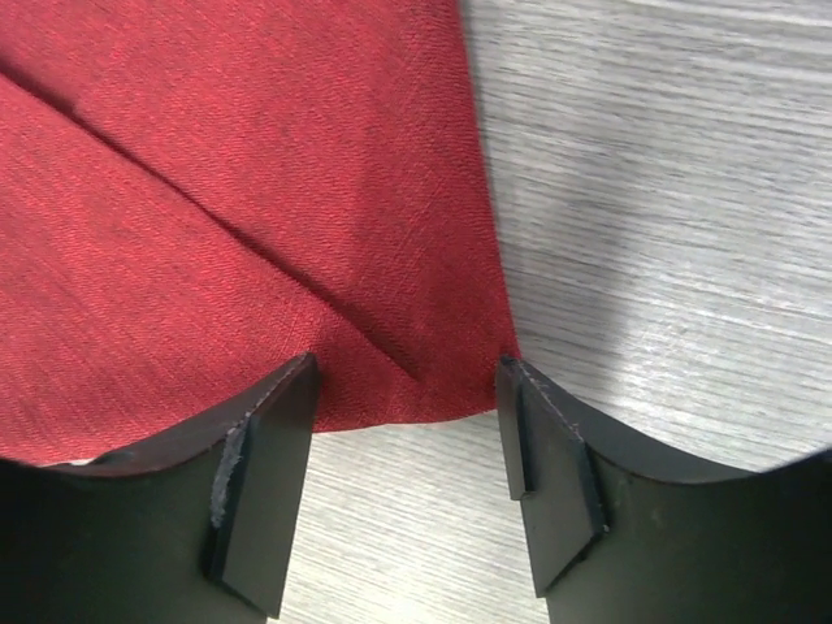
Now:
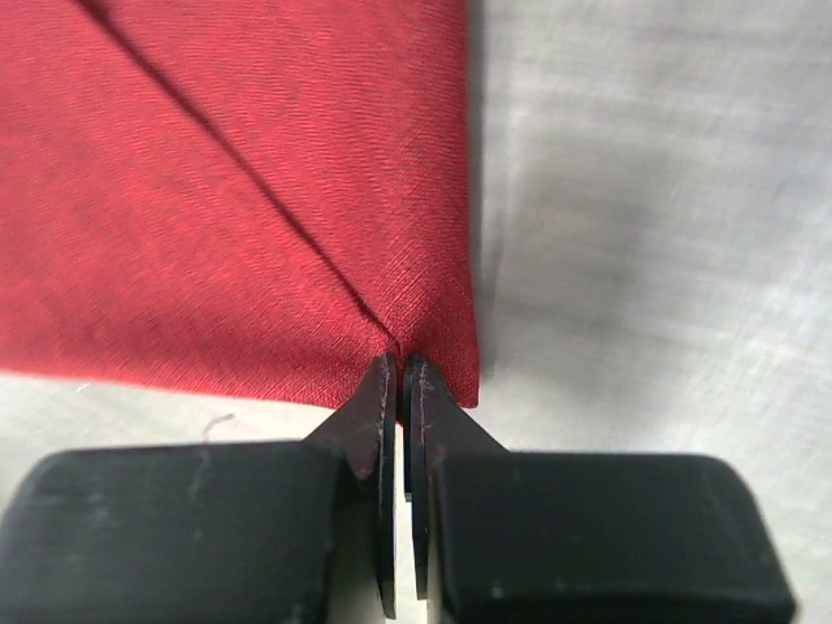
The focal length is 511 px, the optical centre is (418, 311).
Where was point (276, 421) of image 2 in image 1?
hidden
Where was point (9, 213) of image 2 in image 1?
out of view
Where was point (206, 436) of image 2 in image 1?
hidden
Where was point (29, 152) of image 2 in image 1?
out of view
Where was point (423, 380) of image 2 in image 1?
on the gripper
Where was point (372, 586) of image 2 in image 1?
on the gripper
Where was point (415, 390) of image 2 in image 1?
on the gripper
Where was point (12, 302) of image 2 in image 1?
out of view
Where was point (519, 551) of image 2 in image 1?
on the gripper
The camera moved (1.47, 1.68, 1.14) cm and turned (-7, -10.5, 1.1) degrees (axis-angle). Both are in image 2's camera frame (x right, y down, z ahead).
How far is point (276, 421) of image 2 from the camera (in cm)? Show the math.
Same point in image 1: hidden, so can't triangulate
Depth by eye ~ 20.8 cm
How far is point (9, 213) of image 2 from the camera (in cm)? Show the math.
Same point in image 1: out of view, so can't triangulate
Depth by eye ~ 20.5 cm
